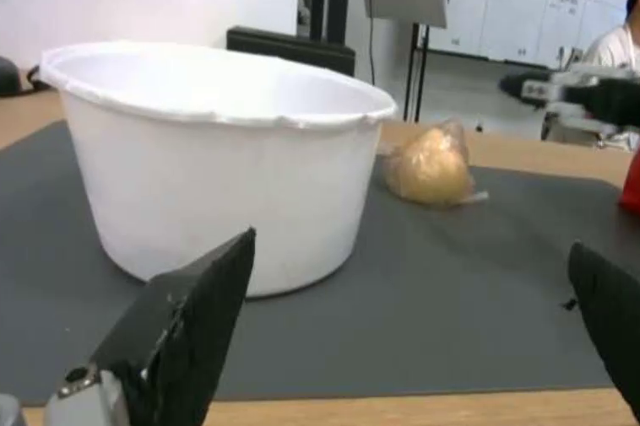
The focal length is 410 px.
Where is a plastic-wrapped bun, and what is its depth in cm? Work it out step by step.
Position in the image: (425, 170)
Opposite edges: (385, 176), (466, 159)
Span in pixels = √((466 − 385)² + (176 − 159)²) = 83 px
Real span ≈ 9.0 cm
Distance = focal length × real span ÷ span in pixels = 410 × 9.0 ÷ 83 = 44.5 cm
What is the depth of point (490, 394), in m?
0.261
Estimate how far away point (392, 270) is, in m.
0.358
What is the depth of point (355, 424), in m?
0.224
